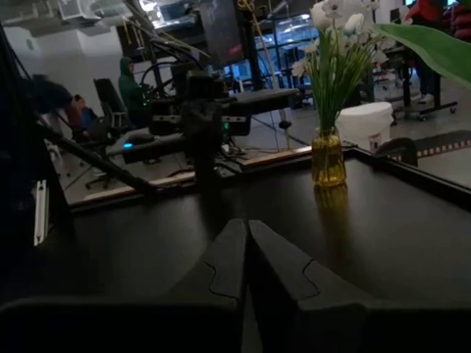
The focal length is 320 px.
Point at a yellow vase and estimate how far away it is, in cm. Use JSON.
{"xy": [329, 167], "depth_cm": 62.5}
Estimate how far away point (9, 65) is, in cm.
66.0
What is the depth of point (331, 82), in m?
0.589
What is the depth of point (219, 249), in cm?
8.0
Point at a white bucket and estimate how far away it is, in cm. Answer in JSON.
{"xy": [364, 121], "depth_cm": 262.5}
